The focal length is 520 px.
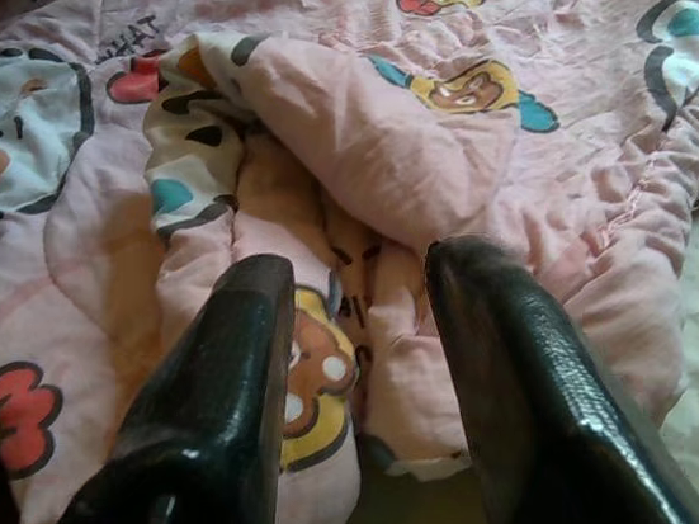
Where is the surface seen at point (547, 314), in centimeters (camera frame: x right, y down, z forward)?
(2.6, 0.7, 6.6)

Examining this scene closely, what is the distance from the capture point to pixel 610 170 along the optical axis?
25.9 centimetres

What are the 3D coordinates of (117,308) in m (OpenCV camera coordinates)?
(-0.121, 0.024, 0.265)

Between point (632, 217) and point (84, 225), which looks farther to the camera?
point (84, 225)

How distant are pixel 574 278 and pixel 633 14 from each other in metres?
0.27

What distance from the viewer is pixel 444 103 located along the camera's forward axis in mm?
301

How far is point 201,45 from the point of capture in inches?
10.37

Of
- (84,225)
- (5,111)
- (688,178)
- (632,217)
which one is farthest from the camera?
(5,111)

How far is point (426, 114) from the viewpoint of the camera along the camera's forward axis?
0.846 feet

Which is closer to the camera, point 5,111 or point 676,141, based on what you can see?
point 676,141

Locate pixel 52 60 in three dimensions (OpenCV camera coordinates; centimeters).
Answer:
(-23.1, -15.7, 39.0)

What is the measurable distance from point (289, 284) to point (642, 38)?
34.3cm

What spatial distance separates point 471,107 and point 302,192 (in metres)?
0.11

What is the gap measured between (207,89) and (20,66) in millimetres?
203

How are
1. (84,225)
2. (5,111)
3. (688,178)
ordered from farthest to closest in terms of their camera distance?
(5,111)
(84,225)
(688,178)

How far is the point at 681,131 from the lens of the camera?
0.897ft

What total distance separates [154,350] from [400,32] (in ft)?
1.07

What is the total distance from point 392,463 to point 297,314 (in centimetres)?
6.6

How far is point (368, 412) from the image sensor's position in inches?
7.67

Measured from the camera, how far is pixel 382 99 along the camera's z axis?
0.809 feet

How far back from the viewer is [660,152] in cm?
26.5

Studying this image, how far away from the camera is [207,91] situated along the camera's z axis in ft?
0.92

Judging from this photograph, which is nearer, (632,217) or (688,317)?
(632,217)
